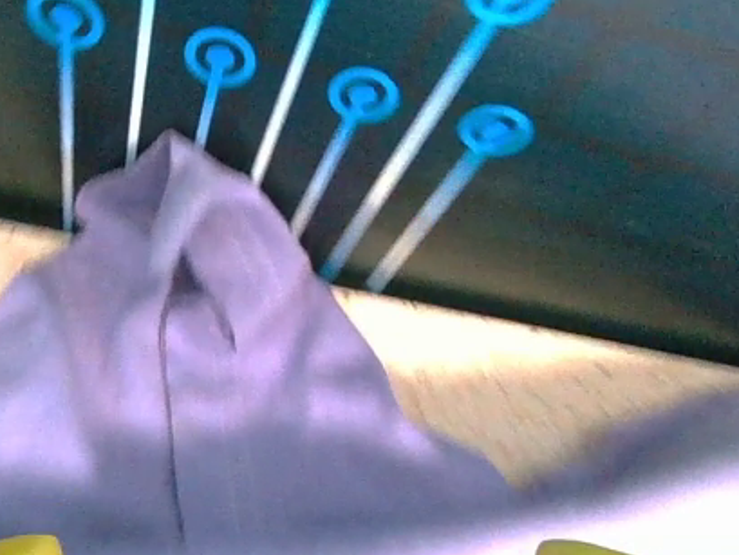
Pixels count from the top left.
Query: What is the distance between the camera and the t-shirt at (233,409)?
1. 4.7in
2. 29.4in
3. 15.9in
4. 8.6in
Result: 4. 8.6in
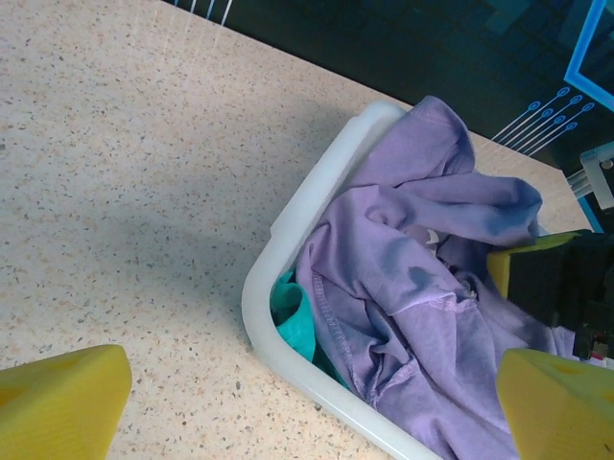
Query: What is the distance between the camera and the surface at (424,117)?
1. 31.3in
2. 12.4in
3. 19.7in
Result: 2. 12.4in
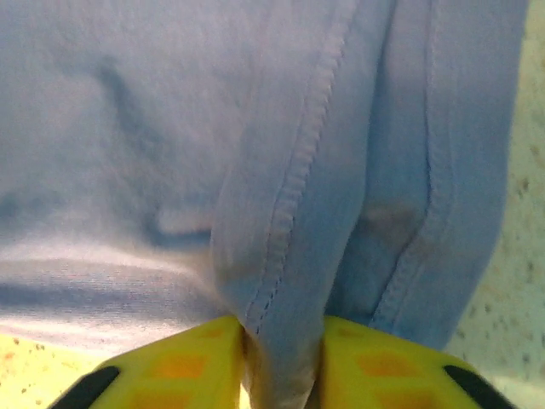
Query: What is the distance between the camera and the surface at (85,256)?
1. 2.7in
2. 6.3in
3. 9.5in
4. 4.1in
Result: 4. 4.1in
